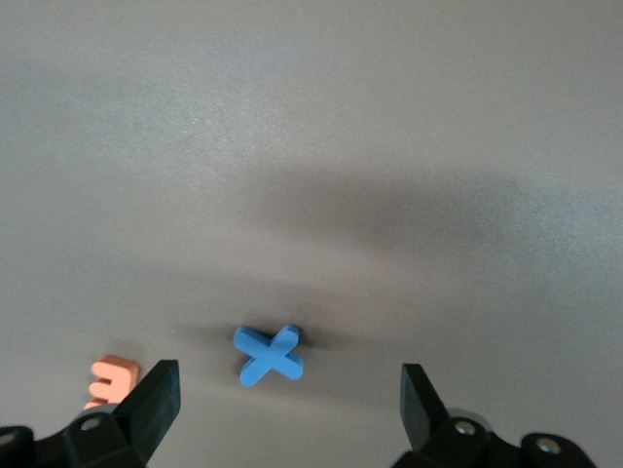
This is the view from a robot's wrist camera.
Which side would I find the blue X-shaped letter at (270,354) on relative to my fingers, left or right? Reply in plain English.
With the gripper as reference, the blue X-shaped letter at (270,354) sits to the left.
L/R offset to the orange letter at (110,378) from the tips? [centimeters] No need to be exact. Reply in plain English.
To line the gripper up with the orange letter at (110,378), it needs to move 9 cm to the left.
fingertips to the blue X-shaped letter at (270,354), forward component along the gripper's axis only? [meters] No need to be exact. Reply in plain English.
The forward offset of the blue X-shaped letter at (270,354) from the gripper's fingertips along the approach axis is 0.02 m.
